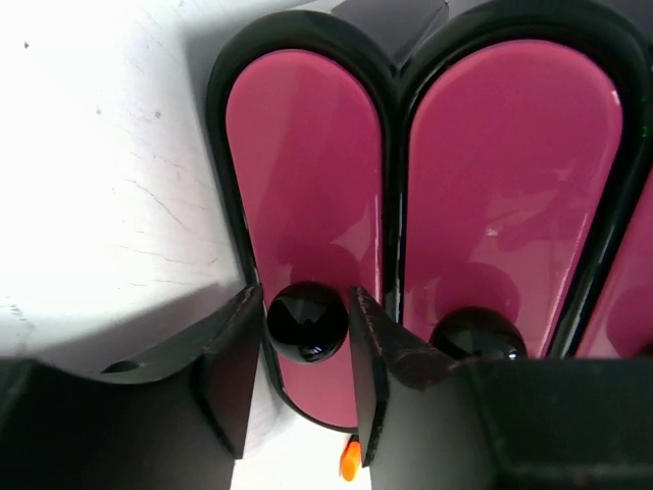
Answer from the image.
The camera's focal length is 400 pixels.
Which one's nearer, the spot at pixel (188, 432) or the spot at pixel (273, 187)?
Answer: The spot at pixel (188, 432).
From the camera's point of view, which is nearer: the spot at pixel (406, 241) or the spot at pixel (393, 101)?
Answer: The spot at pixel (393, 101).
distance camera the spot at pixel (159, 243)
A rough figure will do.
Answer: 0.12 m.
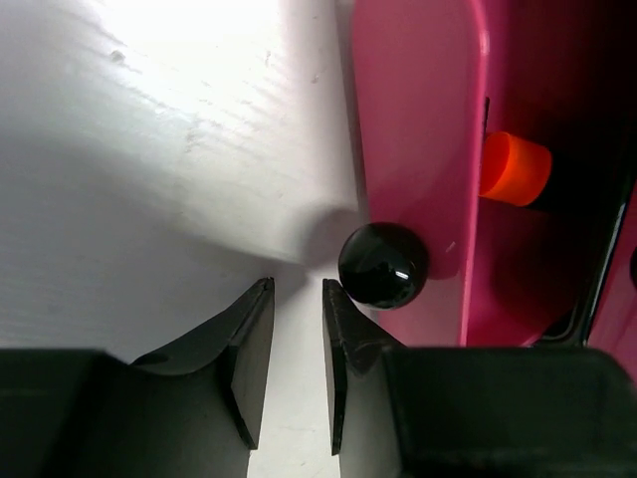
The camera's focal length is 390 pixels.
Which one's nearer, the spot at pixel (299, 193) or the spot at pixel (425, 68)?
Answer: The spot at pixel (425, 68).
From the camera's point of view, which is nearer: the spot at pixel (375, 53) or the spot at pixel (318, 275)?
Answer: The spot at pixel (375, 53).
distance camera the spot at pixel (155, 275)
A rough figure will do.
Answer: 0.12 m.
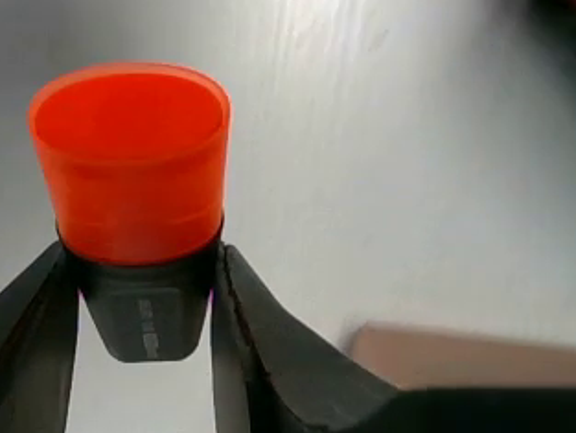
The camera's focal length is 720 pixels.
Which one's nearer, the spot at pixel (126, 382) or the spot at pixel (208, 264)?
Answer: The spot at pixel (208, 264).
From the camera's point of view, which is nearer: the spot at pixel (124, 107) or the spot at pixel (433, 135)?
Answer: The spot at pixel (124, 107).
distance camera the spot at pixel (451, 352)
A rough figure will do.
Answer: 0.32 m.
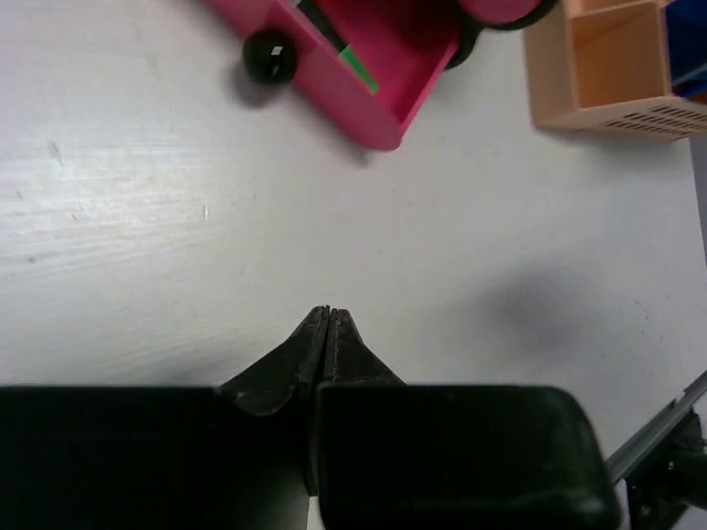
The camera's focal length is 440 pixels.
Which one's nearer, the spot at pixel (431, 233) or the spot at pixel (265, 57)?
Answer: The spot at pixel (265, 57).
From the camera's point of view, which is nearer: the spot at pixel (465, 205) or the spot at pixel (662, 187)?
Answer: The spot at pixel (465, 205).
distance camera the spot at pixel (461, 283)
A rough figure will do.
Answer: 0.34 m.
